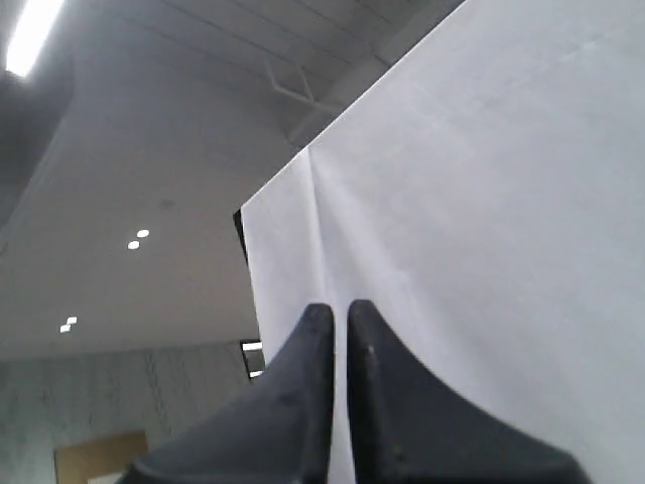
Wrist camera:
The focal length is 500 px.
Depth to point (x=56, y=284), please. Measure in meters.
roughly 2.56 m

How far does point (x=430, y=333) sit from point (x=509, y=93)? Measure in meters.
roughly 0.38 m

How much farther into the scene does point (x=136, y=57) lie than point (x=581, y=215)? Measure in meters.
roughly 1.20 m

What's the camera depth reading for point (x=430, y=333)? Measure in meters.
roughly 0.79 m

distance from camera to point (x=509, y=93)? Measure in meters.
roughly 0.74 m

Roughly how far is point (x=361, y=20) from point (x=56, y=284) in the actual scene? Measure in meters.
roughly 1.98 m

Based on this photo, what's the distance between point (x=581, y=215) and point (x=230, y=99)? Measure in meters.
roughly 1.80 m

